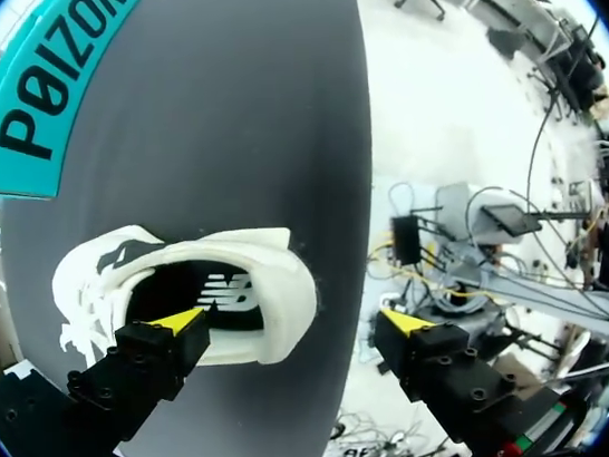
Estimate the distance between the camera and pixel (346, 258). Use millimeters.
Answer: Estimated at 218 mm.
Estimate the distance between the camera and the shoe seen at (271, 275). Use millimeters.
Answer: Estimated at 105 mm.
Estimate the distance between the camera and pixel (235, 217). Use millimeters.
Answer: Estimated at 208 mm.
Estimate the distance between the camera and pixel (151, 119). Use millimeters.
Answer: Estimated at 197 mm.
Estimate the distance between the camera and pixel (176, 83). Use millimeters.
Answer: Estimated at 199 mm.
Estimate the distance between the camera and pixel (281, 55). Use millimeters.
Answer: Estimated at 210 mm.
